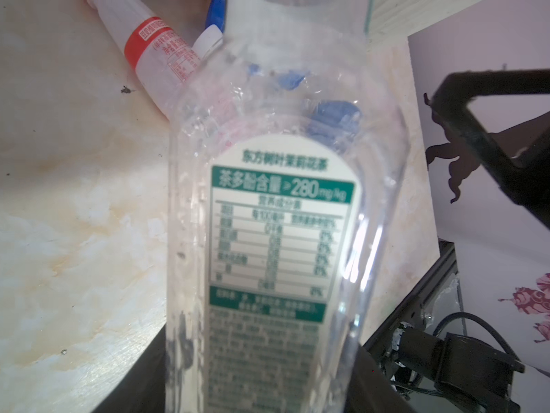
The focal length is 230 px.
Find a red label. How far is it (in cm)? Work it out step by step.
Position in the image: (152, 28)
Opposite edges: (126, 58), (162, 20)
Apparent span = sqrt((162 - 126)**2 + (58 - 20)**2) = 52 px
Real span ~ 4.0 cm
Depth = focal length * real span / apparent span = 230 * 4.0 / 52 = 17.7 cm
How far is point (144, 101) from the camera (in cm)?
21.4
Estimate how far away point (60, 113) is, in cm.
18.2
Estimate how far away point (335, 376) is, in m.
0.061
